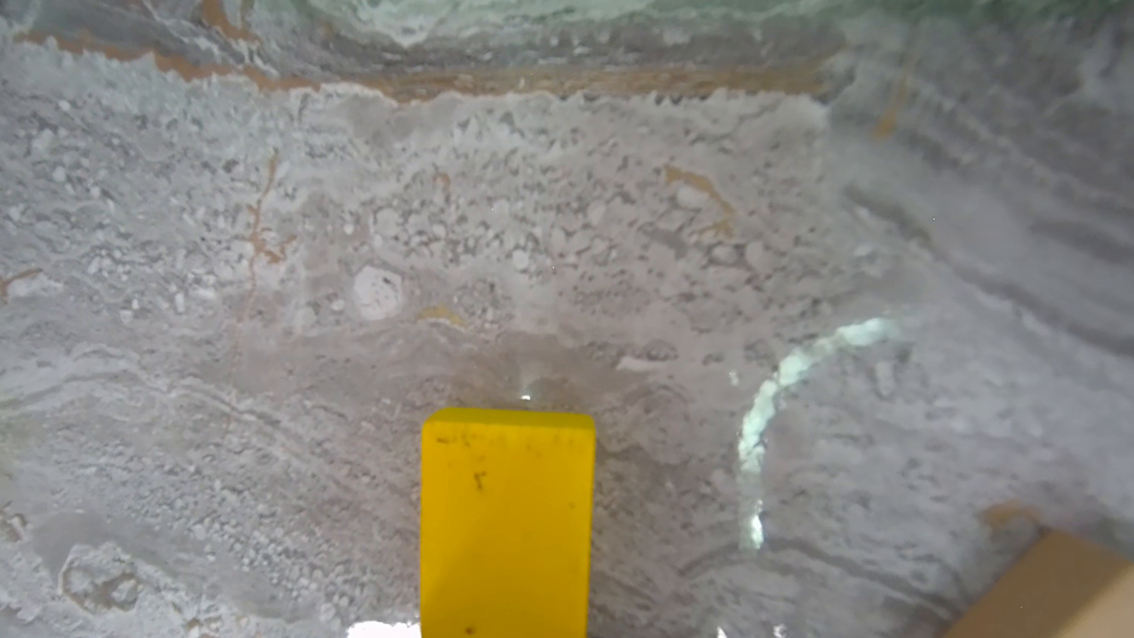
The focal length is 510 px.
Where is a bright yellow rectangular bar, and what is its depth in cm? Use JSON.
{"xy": [508, 466], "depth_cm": 8.5}
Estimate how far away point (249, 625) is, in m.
0.114
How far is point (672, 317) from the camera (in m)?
0.093
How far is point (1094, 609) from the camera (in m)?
0.074
